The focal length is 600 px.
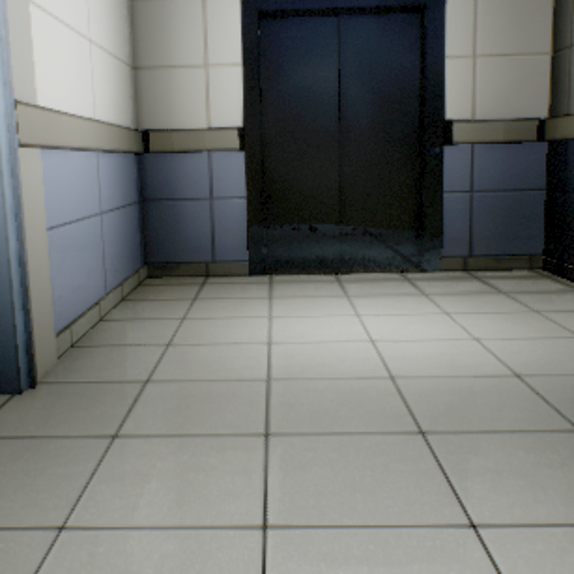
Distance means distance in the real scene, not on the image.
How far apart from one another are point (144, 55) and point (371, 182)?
199cm

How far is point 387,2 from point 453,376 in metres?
3.04

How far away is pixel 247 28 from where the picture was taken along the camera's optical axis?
14.1 feet

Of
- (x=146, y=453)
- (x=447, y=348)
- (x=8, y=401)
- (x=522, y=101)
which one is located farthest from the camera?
(x=522, y=101)

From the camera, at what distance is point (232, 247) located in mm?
4671

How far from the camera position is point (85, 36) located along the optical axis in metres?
3.21

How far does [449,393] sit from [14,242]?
1726 millimetres

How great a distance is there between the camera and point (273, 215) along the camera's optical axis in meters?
4.73

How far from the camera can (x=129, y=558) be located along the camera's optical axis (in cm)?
138

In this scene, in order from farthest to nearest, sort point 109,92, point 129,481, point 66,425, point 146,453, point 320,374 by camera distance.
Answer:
point 109,92
point 320,374
point 66,425
point 146,453
point 129,481

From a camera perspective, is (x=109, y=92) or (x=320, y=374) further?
(x=109, y=92)

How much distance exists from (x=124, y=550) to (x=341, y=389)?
3.73 feet

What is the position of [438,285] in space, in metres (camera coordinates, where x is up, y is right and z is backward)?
(0.03, 1.04, -4.24)

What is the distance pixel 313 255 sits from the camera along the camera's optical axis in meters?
4.80

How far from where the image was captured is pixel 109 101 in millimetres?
3693

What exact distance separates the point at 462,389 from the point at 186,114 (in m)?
3.06

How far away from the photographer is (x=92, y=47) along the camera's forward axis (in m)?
3.34

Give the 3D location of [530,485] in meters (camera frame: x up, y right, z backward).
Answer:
(-0.52, 0.65, -1.69)

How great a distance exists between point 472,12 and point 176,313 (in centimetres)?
307

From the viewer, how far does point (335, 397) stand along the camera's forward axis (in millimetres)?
2290

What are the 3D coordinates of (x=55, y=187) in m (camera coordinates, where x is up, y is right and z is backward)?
(0.48, -1.11, -2.76)

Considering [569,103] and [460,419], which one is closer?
[460,419]
